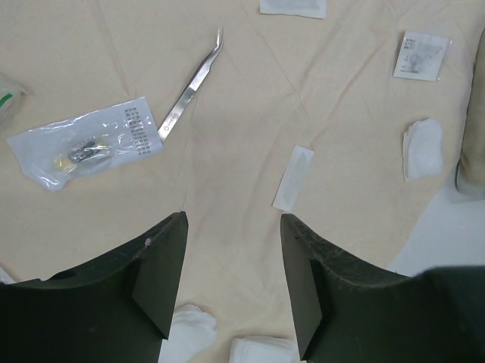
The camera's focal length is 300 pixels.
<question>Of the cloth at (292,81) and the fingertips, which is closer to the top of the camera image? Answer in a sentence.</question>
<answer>The cloth at (292,81) is nearer the top of the camera image than the fingertips.</answer>
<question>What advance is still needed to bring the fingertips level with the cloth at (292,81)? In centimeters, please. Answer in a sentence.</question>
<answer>Ignoring sideways offset, the cloth at (292,81) is ahead of the fingertips along the gripper's pointing direction by 18.8 centimeters.</answer>
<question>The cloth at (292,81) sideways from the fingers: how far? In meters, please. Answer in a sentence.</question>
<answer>The sideways correction needed to align the end effector with the cloth at (292,81) is 0.054 meters right.</answer>
